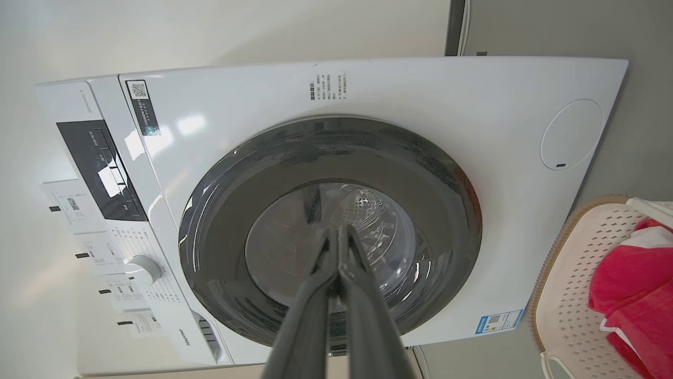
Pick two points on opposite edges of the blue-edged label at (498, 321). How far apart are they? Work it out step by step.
True span: about 10.4 cm
Opposite edges: (478, 325), (519, 318)
Span in pixels = sqrt((519 - 478)^2 + (325 - 318)^2) = 42 px
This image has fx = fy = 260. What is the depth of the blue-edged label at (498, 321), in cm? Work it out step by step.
Distance = focal length * true span / span in pixels = 260 * 10.4 / 42 = 64.4 cm
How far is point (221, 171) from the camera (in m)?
0.35
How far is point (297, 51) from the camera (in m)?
0.78
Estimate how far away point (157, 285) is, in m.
0.52
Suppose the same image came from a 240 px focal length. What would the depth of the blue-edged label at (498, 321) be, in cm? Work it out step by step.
Distance = focal length * true span / span in pixels = 240 * 10.4 / 42 = 59.4 cm
